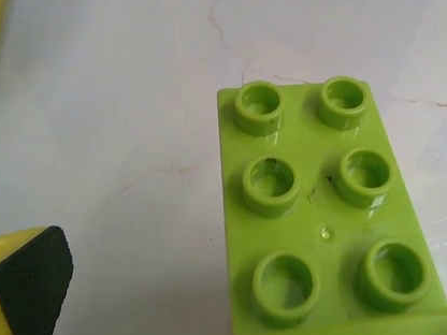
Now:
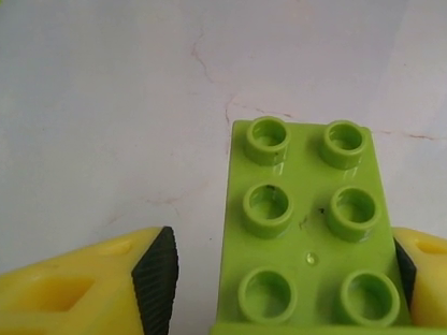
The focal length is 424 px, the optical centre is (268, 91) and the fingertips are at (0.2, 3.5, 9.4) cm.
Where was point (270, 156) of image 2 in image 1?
[264, 125]
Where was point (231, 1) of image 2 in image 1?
out of view
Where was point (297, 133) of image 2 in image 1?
[291, 96]
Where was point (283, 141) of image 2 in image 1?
[277, 107]
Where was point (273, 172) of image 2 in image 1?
[266, 142]
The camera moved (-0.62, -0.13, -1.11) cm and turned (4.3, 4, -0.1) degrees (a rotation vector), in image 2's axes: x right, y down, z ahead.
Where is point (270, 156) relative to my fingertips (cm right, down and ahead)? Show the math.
In image 1: (264, 125)
Lens distortion: small
Corrected for the turn = (264, 125) rotated by (-4.3, -4, 0.1) degrees = (234, 157)
Disparity in x = 234 − 270 = -36 px
Pixels from centre = 234 − 268 = -34 px
Depth = (focal length × move right − pixels from centre × move ahead) / disparity = (424 × (-0.62) − (-34) × (-1.11)) / (-36) = (-262.88 − 37.74) / (-36) = -300.62 / (-36) = 8.4 cm
Right of the camera = (x − centre x) × depth / focal length = (270 − 268) × 8.4 / 424 = 0.0 cm
Down from the camera = (y − centre y) × depth / focal length = (156 − 91) × 8.4 / 424 = 1.3 cm
From the fingertips = (right, down, depth) − fingertips = (0.0, 1.3, 8.4) − (0.2, 3.5, 9.4) = (-0.2, -2.2, -1.0) cm
Is that point where the fingertips would close? no
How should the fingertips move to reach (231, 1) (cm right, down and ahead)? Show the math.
In image 1: out of view, so can't triangulate
Estimated depth ≈ 31.8 cm
Right of the camera = (x − centre x) × depth / focal length = (231 − 268) × 31.8 / 424 = -2.8 cm
Down from the camera = (y − centre y) × depth / focal length = (1 − 91) × 31.8 / 424 = -6.8 cm
From the fingertips = (right, down, depth) − fingertips = (-2.8, -6.8, 31.8) − (0.2, 3.5, 9.4) = (-3.0, -10.3, 22.4) cm
Is that point where the fingertips would close? no
